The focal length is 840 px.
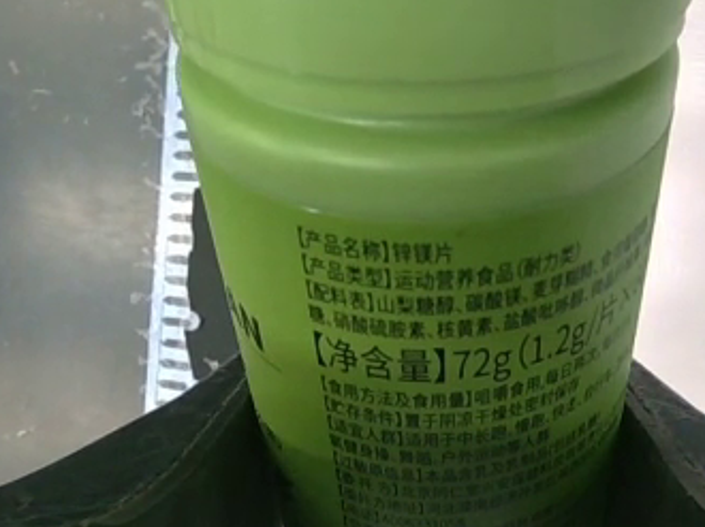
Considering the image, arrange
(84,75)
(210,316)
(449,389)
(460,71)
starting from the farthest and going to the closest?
(84,75)
(210,316)
(449,389)
(460,71)

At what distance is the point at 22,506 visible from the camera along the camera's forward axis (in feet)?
0.26

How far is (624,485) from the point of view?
4.34 inches

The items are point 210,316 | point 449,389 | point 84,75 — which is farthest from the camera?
point 84,75

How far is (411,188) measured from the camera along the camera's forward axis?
0.219ft

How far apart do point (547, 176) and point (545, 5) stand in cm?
1.4

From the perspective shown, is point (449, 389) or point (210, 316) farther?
point (210, 316)

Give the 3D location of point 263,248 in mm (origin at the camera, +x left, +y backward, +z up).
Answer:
(8, -78, 1)

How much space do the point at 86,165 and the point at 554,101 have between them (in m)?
0.44

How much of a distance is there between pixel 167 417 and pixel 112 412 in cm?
38.3

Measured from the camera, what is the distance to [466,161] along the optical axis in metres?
0.07

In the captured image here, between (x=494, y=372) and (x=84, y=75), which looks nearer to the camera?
(x=494, y=372)

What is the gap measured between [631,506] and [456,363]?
0.145 ft

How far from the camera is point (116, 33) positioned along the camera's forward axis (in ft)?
1.53

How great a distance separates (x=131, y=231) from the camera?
0.47m

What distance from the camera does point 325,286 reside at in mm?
76

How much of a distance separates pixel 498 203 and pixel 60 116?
1.494 ft

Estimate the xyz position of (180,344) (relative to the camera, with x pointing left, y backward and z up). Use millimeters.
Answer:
(88, -452, -42)

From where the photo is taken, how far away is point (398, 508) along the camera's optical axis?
0.311ft

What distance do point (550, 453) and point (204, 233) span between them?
0.37 m

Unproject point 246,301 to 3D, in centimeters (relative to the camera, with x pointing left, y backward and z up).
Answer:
(1.1, -8.8, -0.4)

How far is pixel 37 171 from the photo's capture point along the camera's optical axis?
490mm
